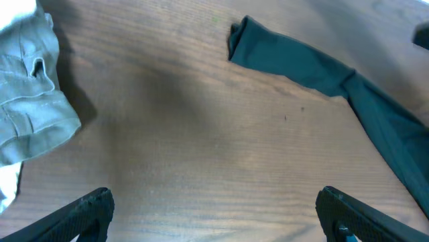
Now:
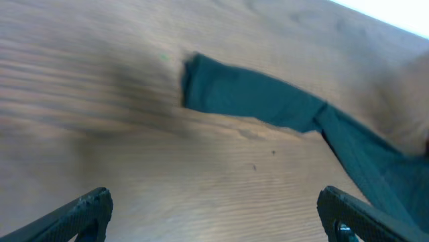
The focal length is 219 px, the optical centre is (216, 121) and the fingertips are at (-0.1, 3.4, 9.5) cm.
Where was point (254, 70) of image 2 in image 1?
[290, 38]
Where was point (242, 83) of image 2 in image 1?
[280, 48]
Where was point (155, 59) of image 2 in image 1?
[208, 21]
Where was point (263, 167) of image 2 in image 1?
[293, 119]
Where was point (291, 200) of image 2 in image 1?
[315, 149]
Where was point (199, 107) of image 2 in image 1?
[241, 63]
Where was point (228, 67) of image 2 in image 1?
[270, 32]
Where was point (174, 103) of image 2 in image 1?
[221, 57]
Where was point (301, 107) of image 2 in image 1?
[329, 73]
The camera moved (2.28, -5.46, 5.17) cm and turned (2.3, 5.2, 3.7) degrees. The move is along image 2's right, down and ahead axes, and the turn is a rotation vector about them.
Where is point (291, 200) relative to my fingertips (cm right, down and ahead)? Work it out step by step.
Match in image 1: (315, 149)
Lens distortion: small
With the camera's turn undone = (315, 149) rotated by (-2.3, -5.2, -3.7) degrees = (294, 151)
Parallax in y = 151 - 200 = -49 px
Pixels from centre = 151 - 121 = 30 px
Depth = (focal length * move down - pixels from centre * move ahead) / parallax = (219 * (-5.46) - 30 * 5.17) / (-49) = (-1195.74 - 155.1) / (-49) = -1350.84 / (-49) = 27.6 cm
Right of the camera: about 9.6 cm
Down from the camera: about 10.0 cm
From the fingertips = (right, down, depth) - fingertips = (9.6, 10.0, 27.6) - (-0.1, 3.4, 9.5) = (9.7, 6.6, 18.1) cm
Would closing now pinch that exact spot? no
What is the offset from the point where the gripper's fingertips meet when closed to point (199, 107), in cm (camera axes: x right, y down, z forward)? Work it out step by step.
Match in image 1: (241, 63)
Lens distortion: small
With the camera's turn undone = (241, 63) rotated by (-2.3, -5.2, -3.7) degrees = (217, 72)
Parallax in y = 72 - 107 = -35 px
Pixels from centre = 72 - 121 = -49 px
Depth = (focal length * move down - pixels from centre * move ahead) / parallax = (219 * (-5.46) - (-49) * 5.17) / (-35) = (-1195.74 - (-253.33)) / (-35) = -942.41 / (-35) = 26.9 cm
Right of the camera = (x - centre x) * depth / focal length = (199 - 216) * 26.9 / 219 = -2.1 cm
Down from the camera = (y - centre y) * depth / focal length = (107 - 121) * 26.9 / 219 = -1.7 cm
From the fingertips = (right, down, depth) - fingertips = (-2.1, -1.7, 26.9) - (-0.1, 3.4, 9.5) = (-2.0, -5.1, 17.4) cm
Would closing now pinch that exact spot? no
